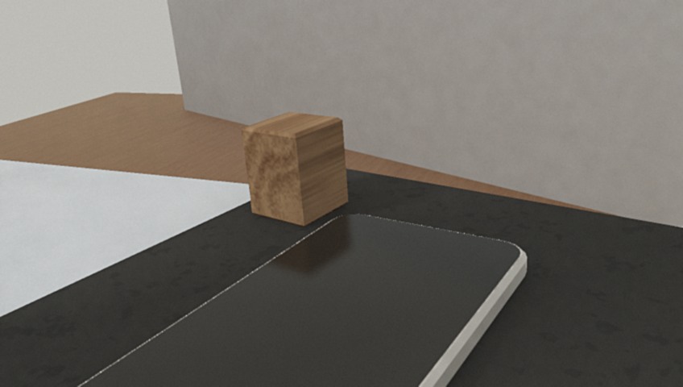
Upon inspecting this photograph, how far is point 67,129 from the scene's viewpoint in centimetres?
462.1

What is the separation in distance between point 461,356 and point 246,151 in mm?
135

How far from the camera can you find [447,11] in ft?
9.229

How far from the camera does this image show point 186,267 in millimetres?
222

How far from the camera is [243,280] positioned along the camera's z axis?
0.633 ft

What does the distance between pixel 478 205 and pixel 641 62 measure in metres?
2.301

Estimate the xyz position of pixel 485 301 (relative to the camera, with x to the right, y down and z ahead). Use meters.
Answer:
(0.041, 0.030, 0.172)

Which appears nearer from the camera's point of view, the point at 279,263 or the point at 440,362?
the point at 440,362

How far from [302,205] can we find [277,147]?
1.00 inches

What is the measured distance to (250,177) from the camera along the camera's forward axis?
10.15 inches

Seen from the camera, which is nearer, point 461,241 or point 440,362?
point 440,362

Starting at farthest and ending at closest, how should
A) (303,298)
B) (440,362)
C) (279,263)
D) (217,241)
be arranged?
(217,241) → (279,263) → (303,298) → (440,362)

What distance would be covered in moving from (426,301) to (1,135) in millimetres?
5150

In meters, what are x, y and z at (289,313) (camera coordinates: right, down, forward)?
(-0.015, 0.034, 0.173)

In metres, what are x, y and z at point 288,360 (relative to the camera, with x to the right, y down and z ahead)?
(-0.013, 0.042, 0.152)

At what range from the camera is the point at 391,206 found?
0.863ft

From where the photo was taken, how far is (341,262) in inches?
7.86

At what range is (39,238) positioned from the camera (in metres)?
0.259

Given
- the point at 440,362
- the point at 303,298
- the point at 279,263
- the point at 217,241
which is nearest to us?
the point at 440,362

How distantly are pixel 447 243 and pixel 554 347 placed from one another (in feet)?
0.180

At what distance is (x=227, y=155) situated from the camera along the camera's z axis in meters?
3.682

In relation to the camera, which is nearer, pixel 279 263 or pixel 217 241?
pixel 279 263

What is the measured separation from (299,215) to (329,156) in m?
0.028
